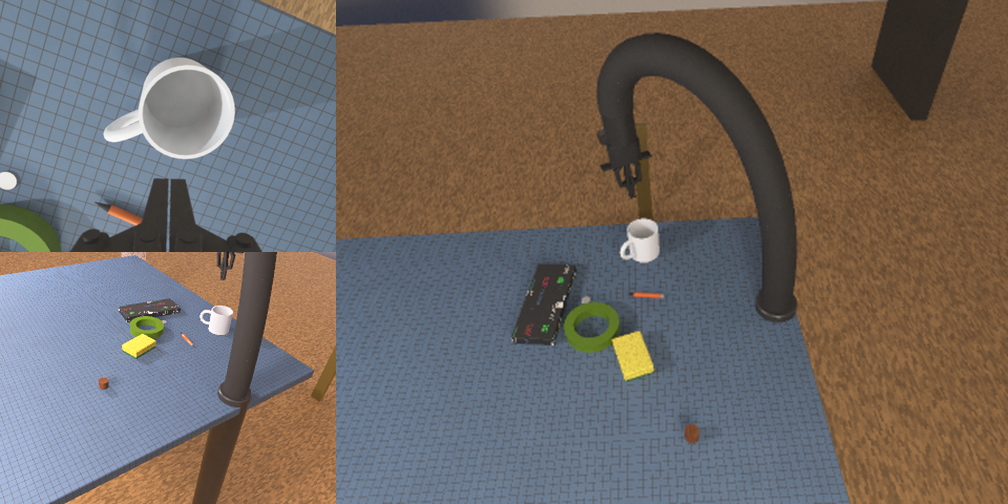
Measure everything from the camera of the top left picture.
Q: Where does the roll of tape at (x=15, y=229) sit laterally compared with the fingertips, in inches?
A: Something like 6.2 inches left.
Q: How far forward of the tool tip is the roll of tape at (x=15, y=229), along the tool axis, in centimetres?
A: Around 15.0 centimetres to go.
